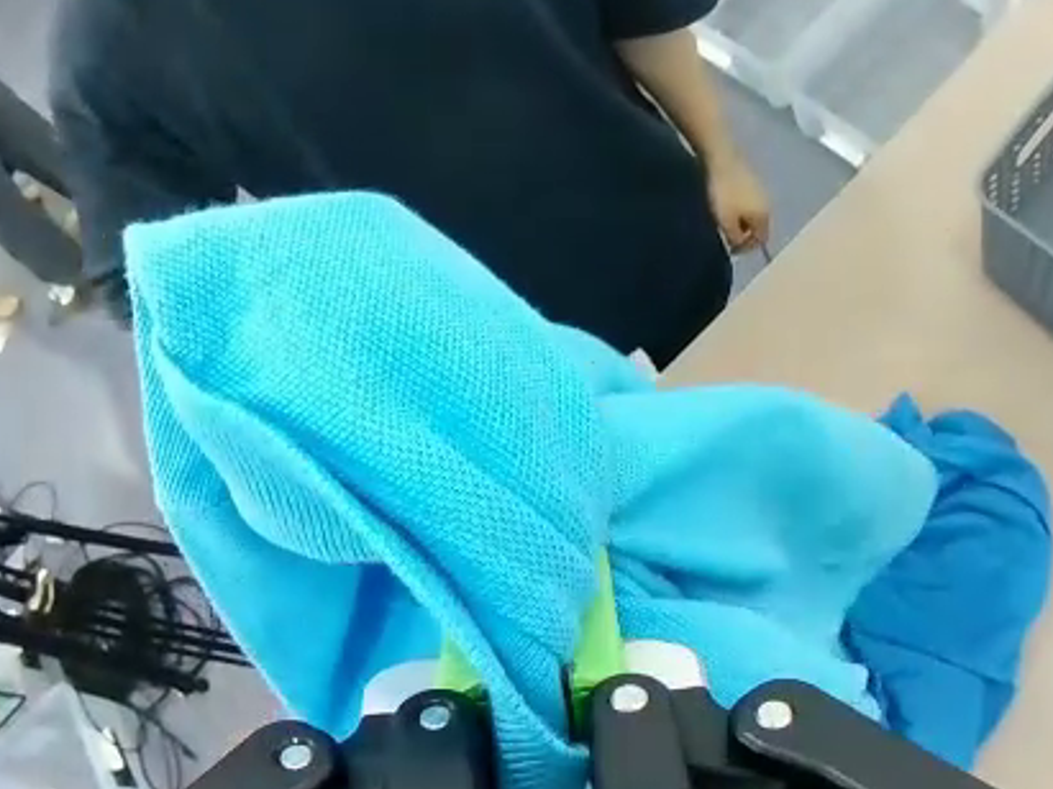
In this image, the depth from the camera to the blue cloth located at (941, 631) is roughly 24 inches.
